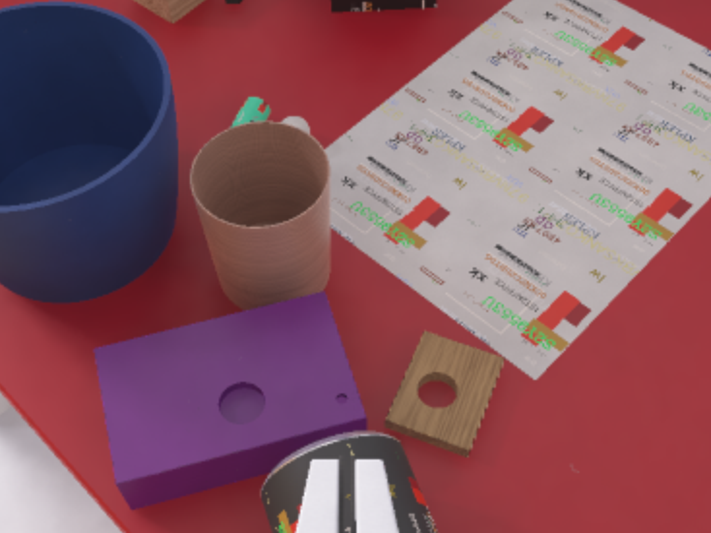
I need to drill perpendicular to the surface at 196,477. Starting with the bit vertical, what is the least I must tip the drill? 90 deg
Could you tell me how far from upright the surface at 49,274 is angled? 10 deg
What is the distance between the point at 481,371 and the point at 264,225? 16.7 centimetres
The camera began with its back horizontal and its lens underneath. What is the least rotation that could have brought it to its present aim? 35 deg
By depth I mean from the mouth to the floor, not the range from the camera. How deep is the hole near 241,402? 0.7 centimetres
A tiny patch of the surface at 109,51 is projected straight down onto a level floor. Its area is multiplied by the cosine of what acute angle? 84 deg
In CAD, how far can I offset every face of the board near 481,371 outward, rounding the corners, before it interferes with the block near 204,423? 1.3 centimetres
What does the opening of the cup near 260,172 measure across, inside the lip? 7.3 centimetres
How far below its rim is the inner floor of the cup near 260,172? 8.4 centimetres
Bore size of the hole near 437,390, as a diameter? 2.3 centimetres
